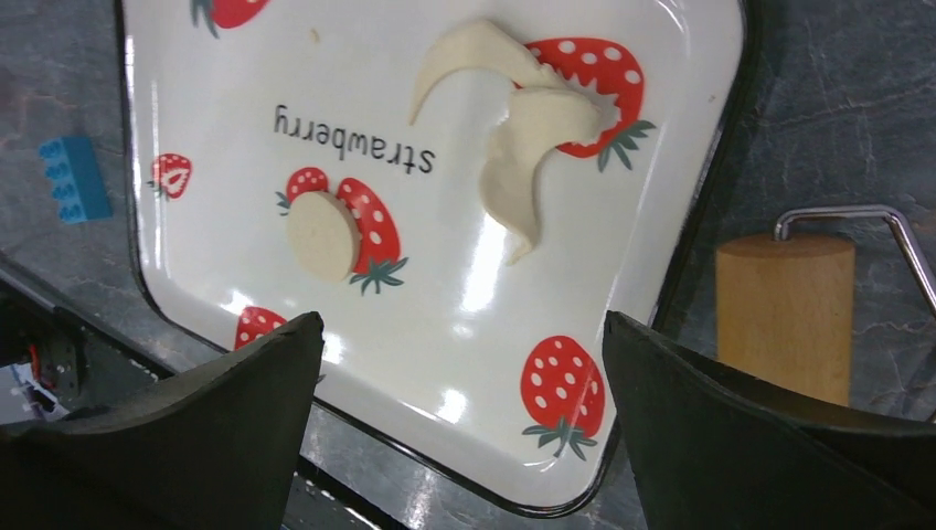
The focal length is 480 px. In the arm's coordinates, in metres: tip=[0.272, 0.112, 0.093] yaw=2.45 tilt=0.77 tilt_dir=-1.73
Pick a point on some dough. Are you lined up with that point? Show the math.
Dough: at (322, 236)
Where the gripper would land if it went straight down: (542, 265)
Offset right in the image ≈ -0.130 m
Offset up in the image ≈ 0.004 m
Image right, in the arm's axes = (cos(yaw), sin(yaw)) = (cos(2.45), sin(2.45)) = (-0.770, 0.638)
Image up, in the arm's axes = (-sin(yaw), cos(yaw)) = (-0.638, -0.770)
Move = offset right × image right + offset up × image up = -0.130 × (-0.770, 0.638) + 0.004 × (-0.638, -0.770) = (0.098, -0.086) m
Goal = tip + move = (0.272, 0.112) + (0.098, -0.086) = (0.370, 0.026) m
Length of the move = √(0.098² + (-0.086)²) = 0.130 m
Lined up (within 0.02 m)? 0.130 ≥ 0.02, so no
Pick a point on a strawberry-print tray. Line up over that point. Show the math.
Strawberry-print tray: at (270, 82)
Where the gripper would land if it went straight down: (542, 265)
Offset right in the image ≈ -0.163 m
Offset up in the image ≈ 0.090 m
Image right, in the arm's axes = (cos(yaw), sin(yaw)) = (cos(2.45), sin(2.45)) = (-0.770, 0.638)
Image up, in the arm's axes = (-sin(yaw), cos(yaw)) = (-0.638, -0.770)
Move = offset right × image right + offset up × image up = -0.163 × (-0.770, 0.638) + 0.090 × (-0.638, -0.770) = (0.068, -0.173) m
Goal = tip + move = (0.272, 0.112) + (0.068, -0.173) = (0.340, -0.061) m
Length of the move = √(0.068² + (-0.173)²) = 0.186 m
Lined up to begin with (within 0.02 m)? 0.186 ≥ 0.02, so no
